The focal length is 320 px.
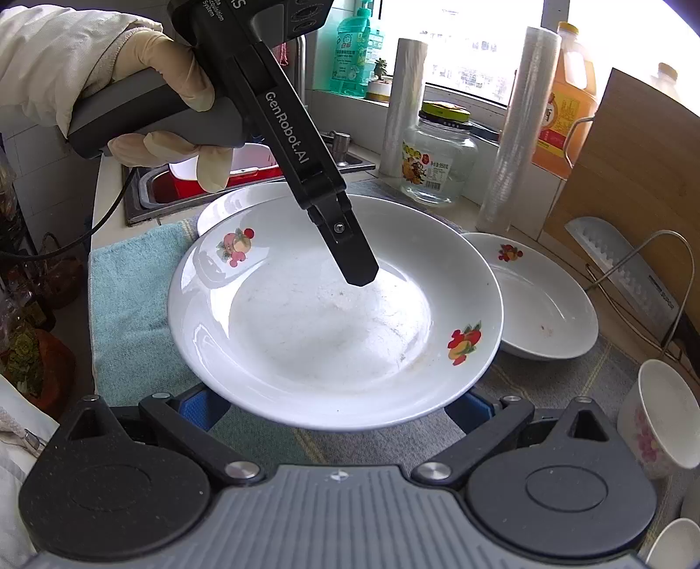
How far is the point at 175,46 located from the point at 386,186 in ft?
1.352

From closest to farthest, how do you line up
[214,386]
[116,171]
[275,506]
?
[275,506]
[214,386]
[116,171]

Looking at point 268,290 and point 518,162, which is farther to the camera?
point 518,162

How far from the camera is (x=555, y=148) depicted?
1.150 ft

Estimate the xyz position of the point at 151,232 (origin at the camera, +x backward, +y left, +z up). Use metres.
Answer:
(-0.333, 0.219, 0.081)

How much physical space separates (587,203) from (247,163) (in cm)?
60.9

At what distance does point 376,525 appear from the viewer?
0.145 ft

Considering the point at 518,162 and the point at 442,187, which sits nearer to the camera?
the point at 518,162

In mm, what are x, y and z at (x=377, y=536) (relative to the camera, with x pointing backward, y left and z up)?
(-42, -6, -37)

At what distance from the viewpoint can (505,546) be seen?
1.39 inches

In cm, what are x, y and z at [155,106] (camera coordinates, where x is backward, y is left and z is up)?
(-14.3, 10.7, 11.4)

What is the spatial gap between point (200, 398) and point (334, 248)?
0.081 m

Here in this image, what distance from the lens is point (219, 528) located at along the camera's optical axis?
0.041 metres

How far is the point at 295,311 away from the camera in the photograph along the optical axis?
175mm

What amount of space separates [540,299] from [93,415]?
14.79 inches

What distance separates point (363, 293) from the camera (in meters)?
0.186

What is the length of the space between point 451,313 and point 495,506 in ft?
0.431

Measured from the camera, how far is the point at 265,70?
4.32 inches

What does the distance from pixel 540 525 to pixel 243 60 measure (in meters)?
0.176

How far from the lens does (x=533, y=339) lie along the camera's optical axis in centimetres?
26.2

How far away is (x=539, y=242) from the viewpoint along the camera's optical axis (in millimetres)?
424

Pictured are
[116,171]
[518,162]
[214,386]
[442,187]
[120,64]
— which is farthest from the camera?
[116,171]

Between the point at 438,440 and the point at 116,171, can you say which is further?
the point at 116,171
